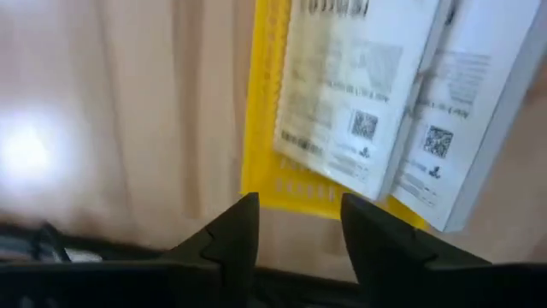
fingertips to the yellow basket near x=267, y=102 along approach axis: 0.07 metres.
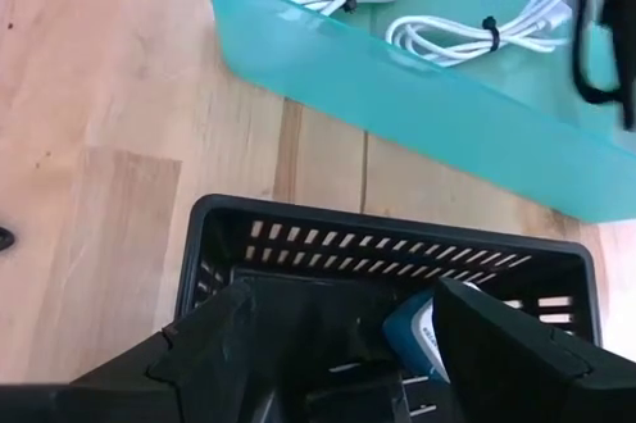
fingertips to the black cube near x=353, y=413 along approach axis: 0.02 metres.
